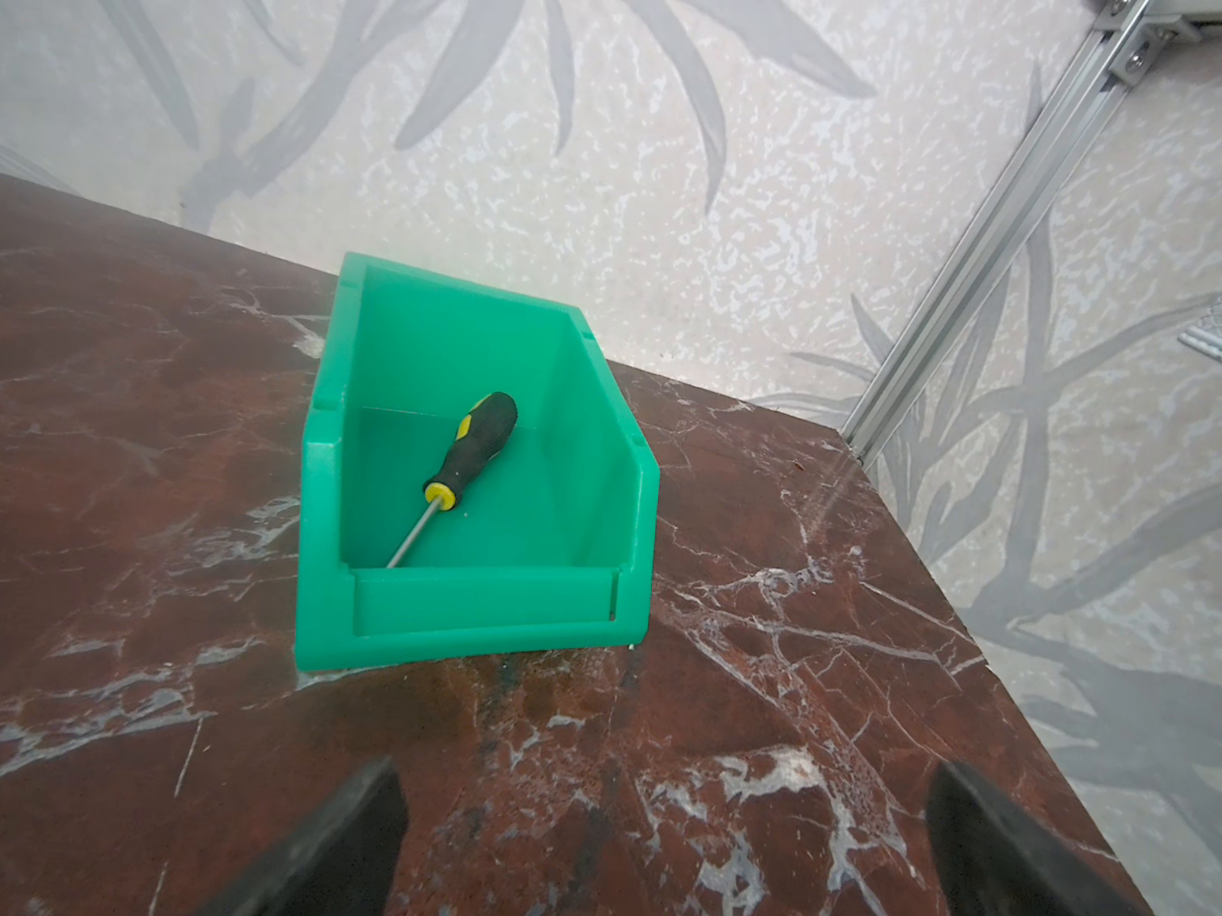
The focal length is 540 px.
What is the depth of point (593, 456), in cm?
25.8
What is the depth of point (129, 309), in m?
0.291
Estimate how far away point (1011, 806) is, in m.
0.079
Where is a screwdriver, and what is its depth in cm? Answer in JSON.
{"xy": [485, 428], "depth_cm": 28.5}
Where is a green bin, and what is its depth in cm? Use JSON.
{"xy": [406, 365], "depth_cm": 29.2}
